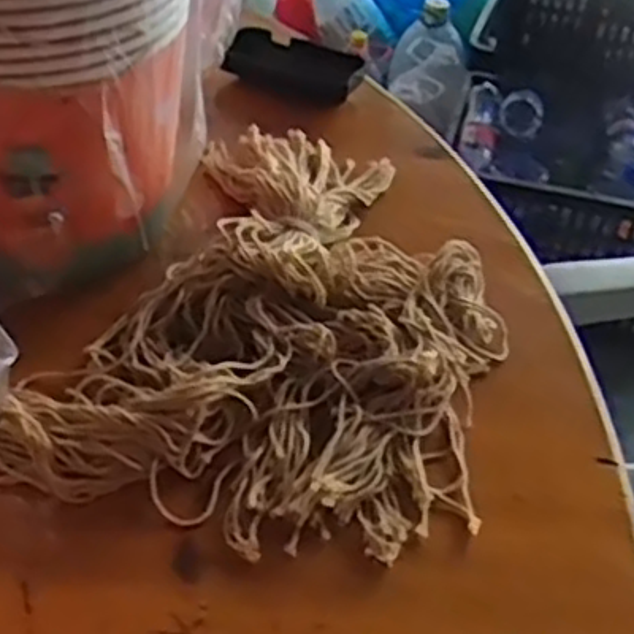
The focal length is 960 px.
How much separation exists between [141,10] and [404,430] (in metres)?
0.229

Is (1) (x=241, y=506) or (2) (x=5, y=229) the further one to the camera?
(2) (x=5, y=229)

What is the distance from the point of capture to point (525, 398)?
485mm

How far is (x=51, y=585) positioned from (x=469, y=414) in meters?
0.207

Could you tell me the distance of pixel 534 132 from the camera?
5.181ft

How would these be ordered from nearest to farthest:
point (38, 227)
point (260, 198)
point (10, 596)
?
point (10, 596)
point (38, 227)
point (260, 198)

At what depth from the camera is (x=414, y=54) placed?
68.41 inches

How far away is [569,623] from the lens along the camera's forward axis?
1.298 ft

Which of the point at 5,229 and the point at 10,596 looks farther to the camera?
the point at 5,229

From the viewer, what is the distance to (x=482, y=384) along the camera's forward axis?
486mm

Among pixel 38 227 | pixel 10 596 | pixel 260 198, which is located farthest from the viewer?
pixel 260 198

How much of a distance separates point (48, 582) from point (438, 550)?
0.162m

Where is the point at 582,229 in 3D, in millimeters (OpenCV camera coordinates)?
(431, -143, 1556)

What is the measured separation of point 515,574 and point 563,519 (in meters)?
0.041

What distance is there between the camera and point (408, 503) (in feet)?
1.403

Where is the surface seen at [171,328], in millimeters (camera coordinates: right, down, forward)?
(-74, 6, 490)

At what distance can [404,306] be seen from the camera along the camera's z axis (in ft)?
1.648

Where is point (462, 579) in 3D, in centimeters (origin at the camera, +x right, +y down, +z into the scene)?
(6.0, 10.9, 40.5)

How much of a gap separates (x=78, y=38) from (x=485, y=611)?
29.9cm

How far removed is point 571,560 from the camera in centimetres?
41.9

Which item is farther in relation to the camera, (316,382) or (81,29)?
(316,382)

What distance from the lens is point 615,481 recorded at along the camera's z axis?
45.4 centimetres

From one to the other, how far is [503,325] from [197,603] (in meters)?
0.220
